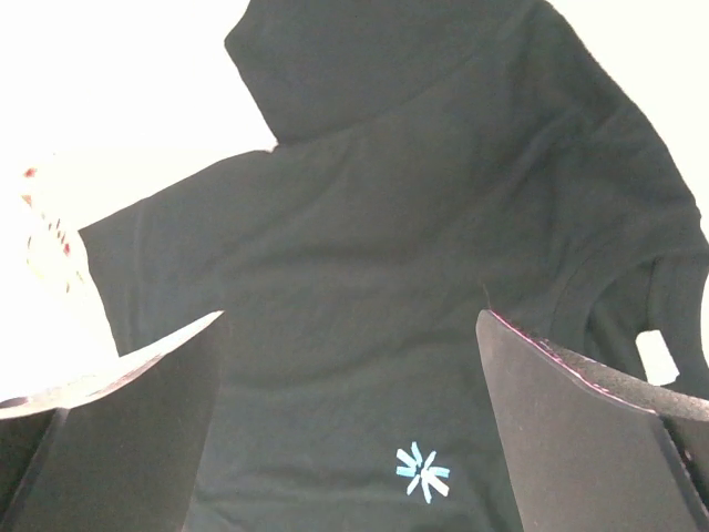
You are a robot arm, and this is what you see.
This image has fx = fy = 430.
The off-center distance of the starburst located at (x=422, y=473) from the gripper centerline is 0.06 m right.
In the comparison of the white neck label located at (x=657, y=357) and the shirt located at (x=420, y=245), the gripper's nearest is the shirt.
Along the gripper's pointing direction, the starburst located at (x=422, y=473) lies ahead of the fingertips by 0.03 m.
